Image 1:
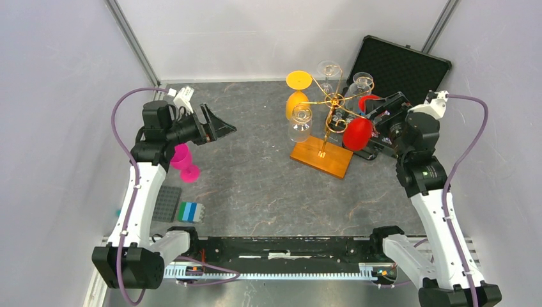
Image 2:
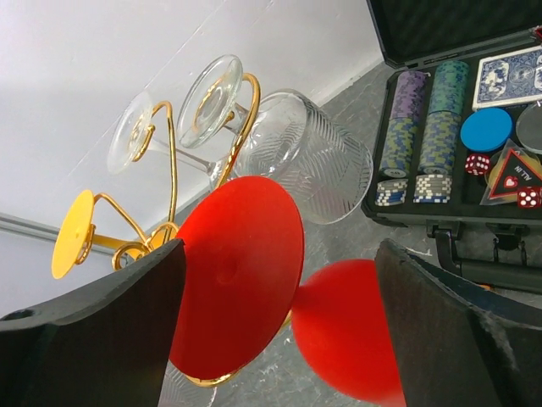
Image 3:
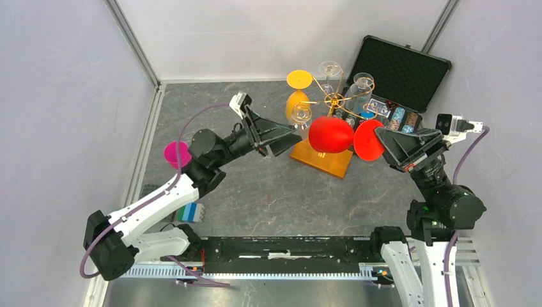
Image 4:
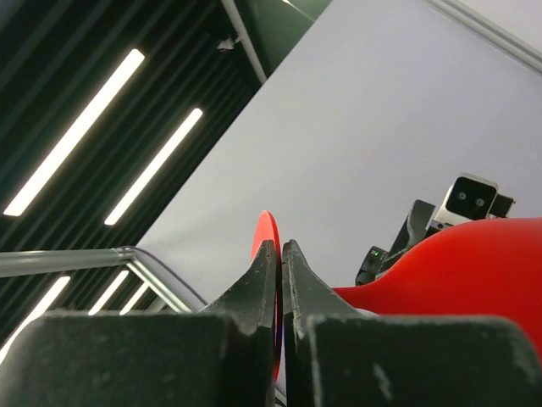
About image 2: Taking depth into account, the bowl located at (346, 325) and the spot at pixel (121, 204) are eighty-two centimetres apart.
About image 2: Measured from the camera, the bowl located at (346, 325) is eighteen centimetres away.
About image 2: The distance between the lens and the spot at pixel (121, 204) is eighty-nine centimetres.
